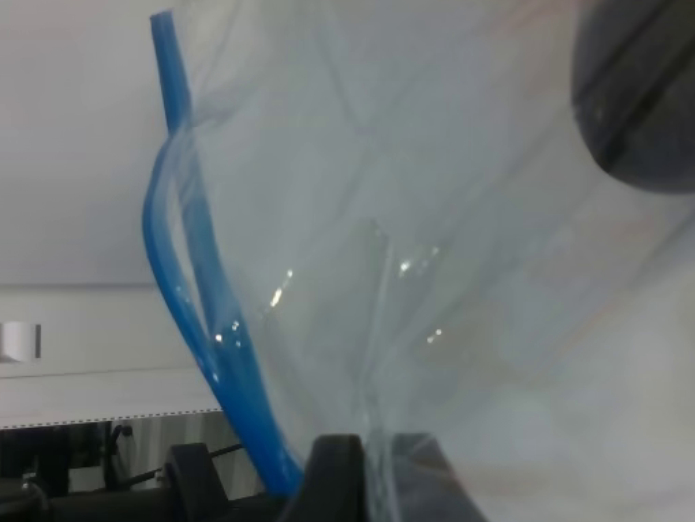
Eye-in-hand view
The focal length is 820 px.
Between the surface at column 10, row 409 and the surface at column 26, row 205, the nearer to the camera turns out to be the surface at column 26, row 205.
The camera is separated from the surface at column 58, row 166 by 0.89 m.
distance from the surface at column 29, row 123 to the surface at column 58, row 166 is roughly 0.05 m
